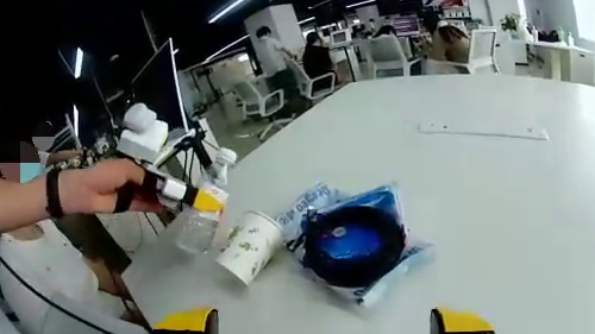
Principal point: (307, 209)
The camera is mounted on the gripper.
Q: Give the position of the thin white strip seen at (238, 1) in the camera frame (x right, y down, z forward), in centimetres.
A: -161.4, -404.9, 375.1
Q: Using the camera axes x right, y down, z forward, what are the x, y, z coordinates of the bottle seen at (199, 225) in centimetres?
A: -16.7, 3.6, 32.6
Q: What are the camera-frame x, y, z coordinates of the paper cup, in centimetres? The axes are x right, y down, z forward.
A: -7.2, 4.4, 28.9
